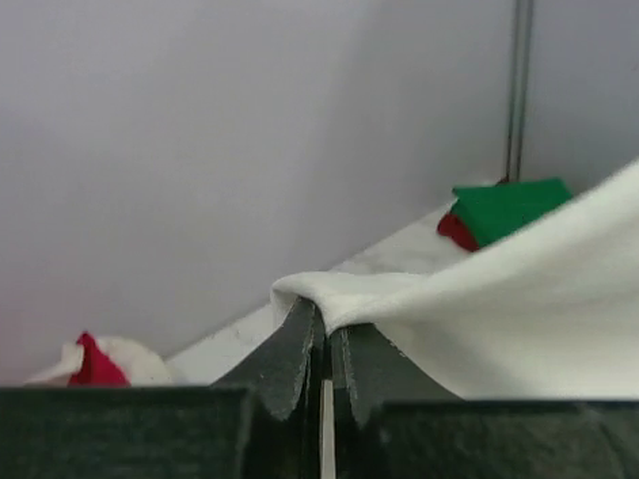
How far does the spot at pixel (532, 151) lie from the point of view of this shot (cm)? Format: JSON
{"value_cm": 106.7}

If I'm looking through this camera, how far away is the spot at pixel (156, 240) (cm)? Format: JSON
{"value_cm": 75.0}

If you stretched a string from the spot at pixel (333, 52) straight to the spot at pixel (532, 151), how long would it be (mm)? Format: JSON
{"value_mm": 518}

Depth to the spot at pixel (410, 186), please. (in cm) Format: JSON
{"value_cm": 99.5}

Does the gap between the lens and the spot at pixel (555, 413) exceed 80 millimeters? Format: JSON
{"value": false}

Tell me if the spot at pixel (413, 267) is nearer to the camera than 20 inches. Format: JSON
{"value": false}

